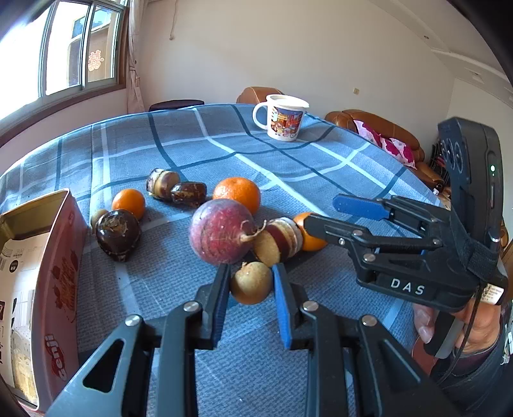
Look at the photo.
Sweeping a sheet leftward across the whole view, which ends up covered last: the dark brown fruit at x=118, y=229 or the white picture mug? -> the dark brown fruit
If the orange at x=237, y=189 and the small brown round fruit at x=252, y=283 were slid sideways until both sat on one line of sight from the camera, which would be hidden behind the other, the orange at x=237, y=189 or the small brown round fruit at x=252, y=283? -> the orange
If you subtract the horizontal image position of the dark brown fruit at x=118, y=229 from that of the orange at x=237, y=189, measured from the left edge, is the result positive? -> yes
If a background remover erased everything farther away than the nearer of the orange at x=237, y=189 and the white picture mug, would the orange at x=237, y=189 survive? -> yes
